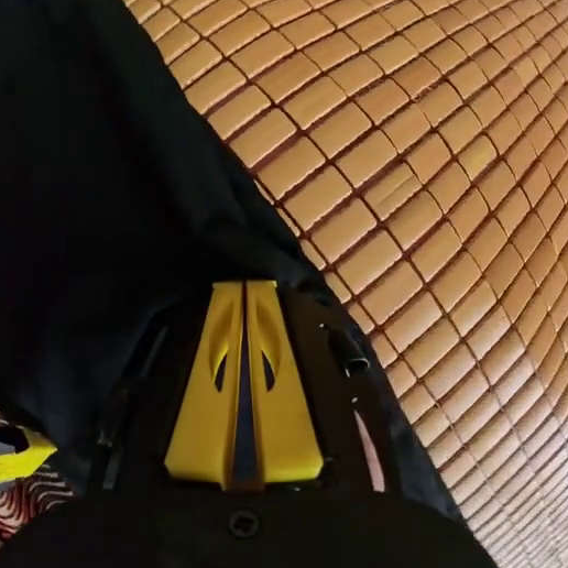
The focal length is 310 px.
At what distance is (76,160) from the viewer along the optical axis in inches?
6.00

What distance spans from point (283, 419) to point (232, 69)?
19.9 cm

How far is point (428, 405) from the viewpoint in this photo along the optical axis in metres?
0.20

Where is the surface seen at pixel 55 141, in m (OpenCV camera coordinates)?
(-0.145, -0.093, 0.150)

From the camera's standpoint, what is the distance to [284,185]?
177mm

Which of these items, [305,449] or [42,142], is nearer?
[305,449]

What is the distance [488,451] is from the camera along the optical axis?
0.20 m

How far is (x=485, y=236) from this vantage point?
0.625 ft

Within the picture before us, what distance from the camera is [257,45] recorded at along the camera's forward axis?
0.548ft

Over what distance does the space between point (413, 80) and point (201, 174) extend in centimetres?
16.0

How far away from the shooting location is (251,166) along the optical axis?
0.572 feet

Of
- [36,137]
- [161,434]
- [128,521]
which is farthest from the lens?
[36,137]

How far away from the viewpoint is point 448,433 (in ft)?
0.65

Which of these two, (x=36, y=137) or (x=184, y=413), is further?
(x=36, y=137)

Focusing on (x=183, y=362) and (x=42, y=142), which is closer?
(x=183, y=362)

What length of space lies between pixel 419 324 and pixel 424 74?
0.17 m

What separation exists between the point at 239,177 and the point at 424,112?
135 mm

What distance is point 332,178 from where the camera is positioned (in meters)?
0.18

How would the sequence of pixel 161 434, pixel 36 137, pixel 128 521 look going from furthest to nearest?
pixel 36 137, pixel 161 434, pixel 128 521

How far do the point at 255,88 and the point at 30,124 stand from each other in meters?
0.16

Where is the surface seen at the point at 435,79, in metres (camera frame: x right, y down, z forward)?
(0.113, -0.144, 0.180)

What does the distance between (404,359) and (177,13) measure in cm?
28.8

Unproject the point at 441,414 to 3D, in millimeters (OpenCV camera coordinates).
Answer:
(115, 92, 196)
